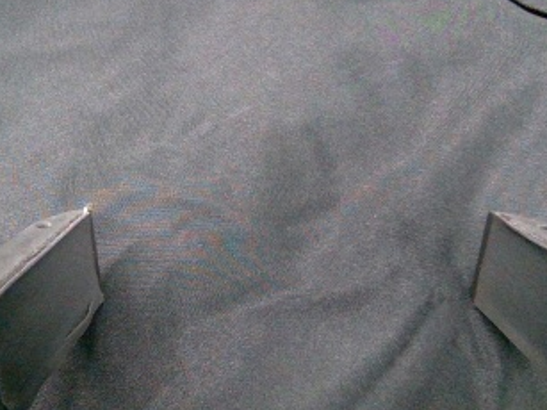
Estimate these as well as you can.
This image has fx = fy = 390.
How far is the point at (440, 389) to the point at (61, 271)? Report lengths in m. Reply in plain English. Approximately 0.08 m.
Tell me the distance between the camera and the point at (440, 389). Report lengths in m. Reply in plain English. Roughly 0.09 m from the viewpoint.
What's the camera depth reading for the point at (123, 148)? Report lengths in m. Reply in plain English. Somewhere near 0.11 m.
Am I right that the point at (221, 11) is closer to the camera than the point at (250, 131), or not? no
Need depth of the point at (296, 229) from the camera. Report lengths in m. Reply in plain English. The point at (296, 229) sits about 0.10 m away.
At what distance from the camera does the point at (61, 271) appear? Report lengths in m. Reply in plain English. Somewhere near 0.07 m.
